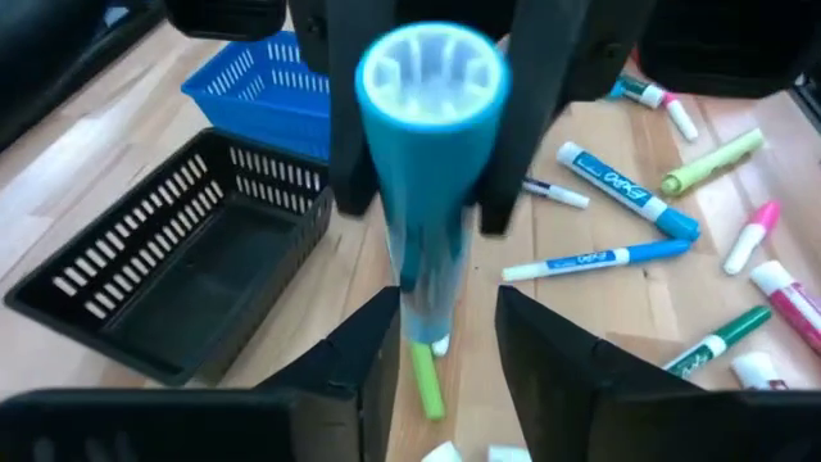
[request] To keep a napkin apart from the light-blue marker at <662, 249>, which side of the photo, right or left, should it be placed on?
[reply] Left.
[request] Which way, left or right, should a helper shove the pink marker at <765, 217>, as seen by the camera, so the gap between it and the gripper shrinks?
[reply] Left.
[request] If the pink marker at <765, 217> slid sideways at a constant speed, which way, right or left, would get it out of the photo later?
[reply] Left.
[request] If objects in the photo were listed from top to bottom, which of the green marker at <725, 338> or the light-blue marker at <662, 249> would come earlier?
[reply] The light-blue marker.
